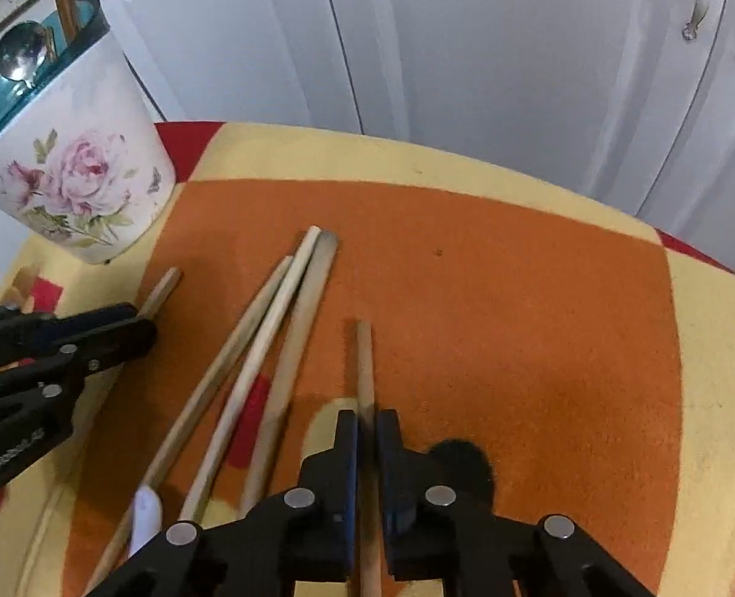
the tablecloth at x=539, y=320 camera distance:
13.3 centimeters
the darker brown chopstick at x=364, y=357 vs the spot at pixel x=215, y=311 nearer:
the darker brown chopstick at x=364, y=357
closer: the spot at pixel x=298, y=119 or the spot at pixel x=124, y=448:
the spot at pixel x=124, y=448
